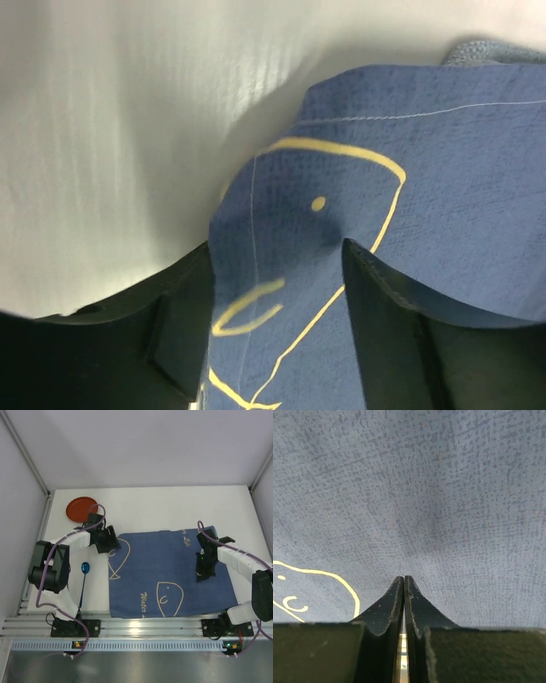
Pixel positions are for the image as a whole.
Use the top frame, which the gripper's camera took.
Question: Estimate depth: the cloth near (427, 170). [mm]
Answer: 177 mm

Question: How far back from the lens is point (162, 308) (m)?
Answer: 0.080 m

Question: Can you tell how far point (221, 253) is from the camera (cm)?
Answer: 14.5 cm

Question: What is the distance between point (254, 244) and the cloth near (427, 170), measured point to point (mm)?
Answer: 101 mm

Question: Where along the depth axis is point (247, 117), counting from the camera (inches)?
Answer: 5.0 in

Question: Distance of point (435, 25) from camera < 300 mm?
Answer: Yep

